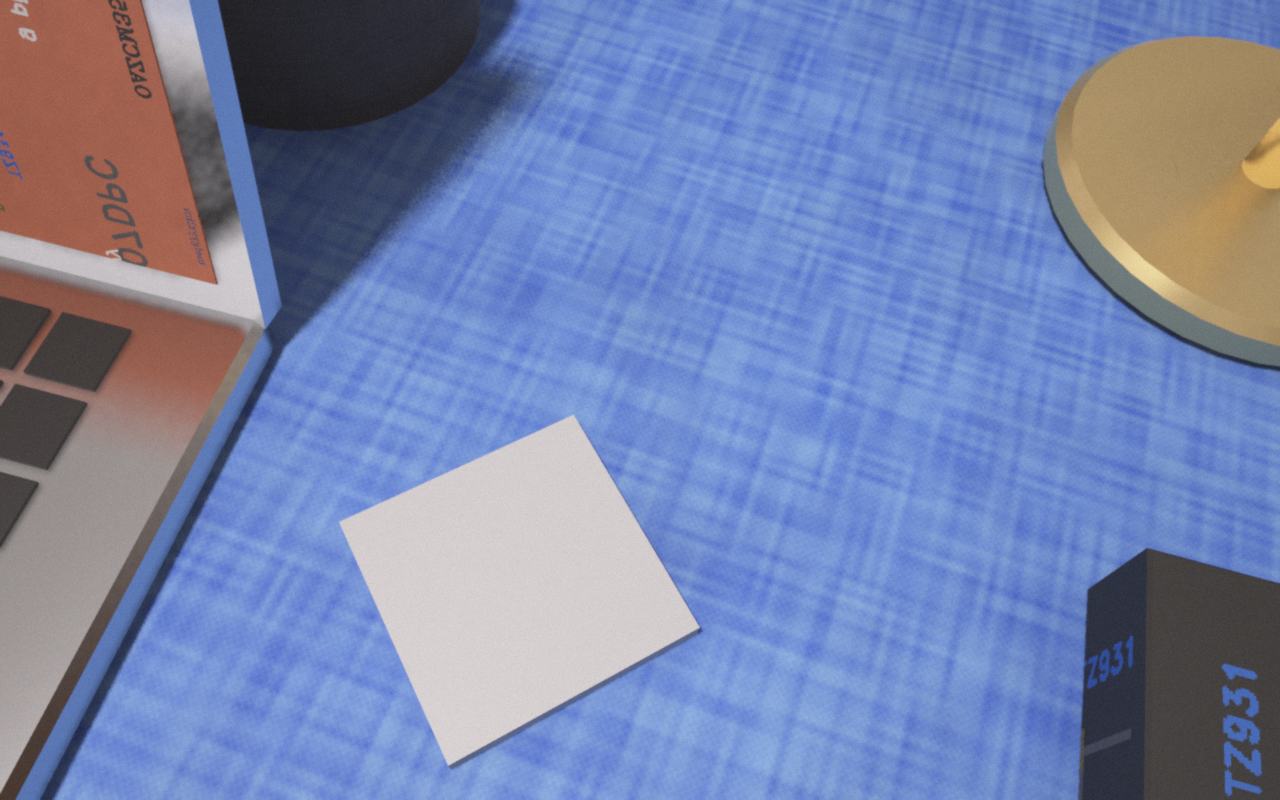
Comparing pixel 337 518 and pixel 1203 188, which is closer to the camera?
pixel 337 518

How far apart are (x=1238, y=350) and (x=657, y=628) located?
0.526 ft

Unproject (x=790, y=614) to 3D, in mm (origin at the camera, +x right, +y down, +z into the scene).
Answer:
(32, 45, 209)

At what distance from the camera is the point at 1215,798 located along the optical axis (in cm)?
17.0

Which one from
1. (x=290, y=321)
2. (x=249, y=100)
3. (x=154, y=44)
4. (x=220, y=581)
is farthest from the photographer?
(x=249, y=100)

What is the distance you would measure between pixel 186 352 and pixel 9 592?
0.192 ft

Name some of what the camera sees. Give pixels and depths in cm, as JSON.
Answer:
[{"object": "tile", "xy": [515, 587], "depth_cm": 20.3}]

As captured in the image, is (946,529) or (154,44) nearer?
(154,44)

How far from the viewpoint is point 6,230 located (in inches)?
8.59

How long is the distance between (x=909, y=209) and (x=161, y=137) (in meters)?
0.181

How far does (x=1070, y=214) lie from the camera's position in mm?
258

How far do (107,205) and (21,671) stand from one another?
0.093 metres

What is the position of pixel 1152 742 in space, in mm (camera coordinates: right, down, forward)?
(90, 60, 174)

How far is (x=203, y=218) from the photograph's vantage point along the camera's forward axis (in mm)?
202

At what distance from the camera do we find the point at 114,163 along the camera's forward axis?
196 mm

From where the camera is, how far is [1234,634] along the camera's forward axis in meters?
0.185

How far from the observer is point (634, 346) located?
239mm

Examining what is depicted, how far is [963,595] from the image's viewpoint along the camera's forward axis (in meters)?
0.214
